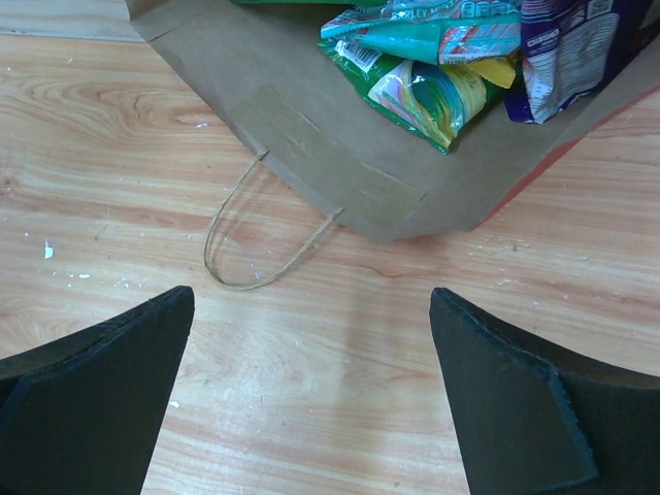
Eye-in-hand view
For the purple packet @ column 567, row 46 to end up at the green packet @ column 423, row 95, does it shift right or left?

left

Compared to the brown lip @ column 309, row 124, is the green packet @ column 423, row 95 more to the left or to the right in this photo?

right

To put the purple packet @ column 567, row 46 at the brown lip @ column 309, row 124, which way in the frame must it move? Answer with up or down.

down

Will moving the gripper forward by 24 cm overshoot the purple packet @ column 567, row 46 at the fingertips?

yes

